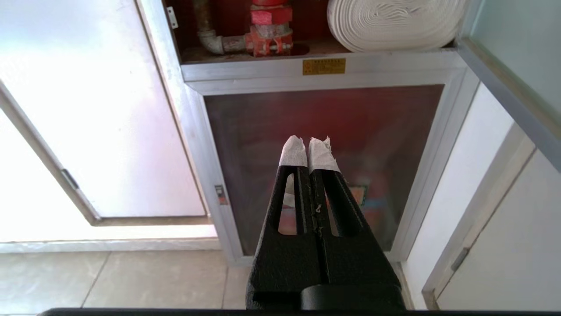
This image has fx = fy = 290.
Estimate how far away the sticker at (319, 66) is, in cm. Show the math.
Physical size ≈ 9.1 cm
Endpoints: (303, 67), (345, 65)
Size in pixels = √((345 - 303)² + (67 - 65)²) = 42 px
Distance from the camera = focal length × physical size / size in pixels = 290 × 9.1 / 42 = 62.8 cm
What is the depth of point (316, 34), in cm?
74.1
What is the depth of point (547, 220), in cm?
50.2
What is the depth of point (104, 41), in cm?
80.6
